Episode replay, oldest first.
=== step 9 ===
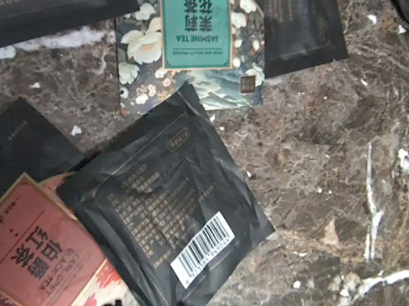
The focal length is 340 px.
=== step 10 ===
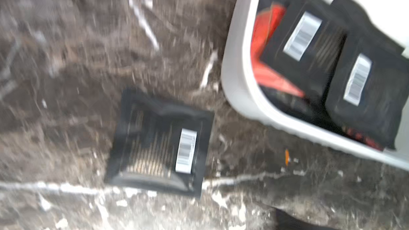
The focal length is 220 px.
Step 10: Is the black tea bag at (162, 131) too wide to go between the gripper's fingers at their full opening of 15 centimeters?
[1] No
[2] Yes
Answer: [1] No
